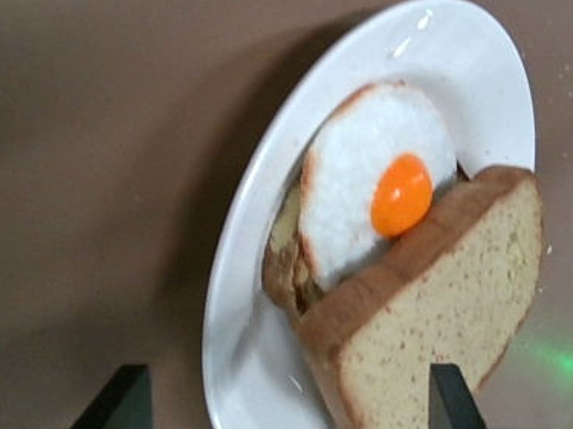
[request] How far is the slice located at x=446, y=309 from where the picture was taken, in m?
[reply] 0.243
[request] I'm wondering how far the spot at x=485, y=241 is from the slice located at x=446, y=309. Use m.
[reply] 0.034
[request] Depth estimate for the spot at x=482, y=122, please. Use m.
[reply] 0.286
[request] Between the spot at x=115, y=58 and the egg located at x=375, y=179, which is at greater depth?
[reply] egg located at x=375, y=179
[request] Which has more distance from the camera: the spot at x=52, y=17 or the spot at x=485, y=241?
[reply] spot at x=485, y=241
[request] How far into the scene is the spot at x=391, y=272, counting from the camera, in m?
[reply] 0.222
[request] how far behind the spot at x=156, y=115, depth-wise, is the spot at x=258, y=332, in m?
[reply] 0.040
